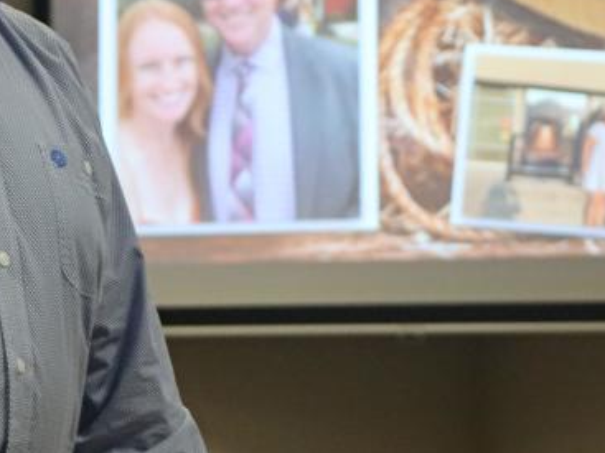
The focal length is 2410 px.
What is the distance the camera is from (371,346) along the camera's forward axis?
293 inches

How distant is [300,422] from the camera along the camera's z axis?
7.36m

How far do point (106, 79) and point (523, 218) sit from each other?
1.27 m

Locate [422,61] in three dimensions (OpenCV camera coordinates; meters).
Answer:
(0.34, -0.47, 6.87)

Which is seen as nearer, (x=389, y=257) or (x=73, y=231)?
(x=73, y=231)

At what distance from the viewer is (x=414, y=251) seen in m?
6.83

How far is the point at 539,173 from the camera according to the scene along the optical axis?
22.3ft

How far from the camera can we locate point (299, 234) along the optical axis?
22.6ft

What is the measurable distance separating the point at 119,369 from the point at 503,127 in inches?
192

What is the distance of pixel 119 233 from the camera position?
205cm

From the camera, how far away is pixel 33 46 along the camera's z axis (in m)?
2.04

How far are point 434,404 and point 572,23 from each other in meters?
1.40

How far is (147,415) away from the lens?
2.02 metres

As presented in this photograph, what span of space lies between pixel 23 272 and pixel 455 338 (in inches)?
229

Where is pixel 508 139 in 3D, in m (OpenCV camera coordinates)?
(0.58, -0.25, 6.83)

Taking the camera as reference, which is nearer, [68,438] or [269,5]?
[68,438]

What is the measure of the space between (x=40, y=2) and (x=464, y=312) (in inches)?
60.4

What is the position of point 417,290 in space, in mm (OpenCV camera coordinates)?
(323, 180, 6812)

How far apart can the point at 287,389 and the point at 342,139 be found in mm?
905

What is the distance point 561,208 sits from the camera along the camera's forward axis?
22.2 feet
